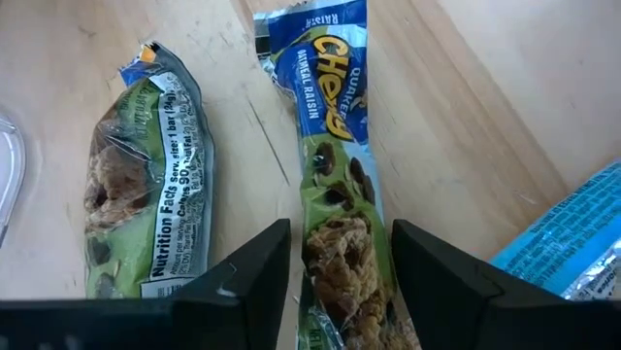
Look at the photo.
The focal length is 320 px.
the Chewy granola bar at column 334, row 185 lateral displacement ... left 0.004 meters
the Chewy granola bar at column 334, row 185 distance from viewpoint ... 0.084 meters
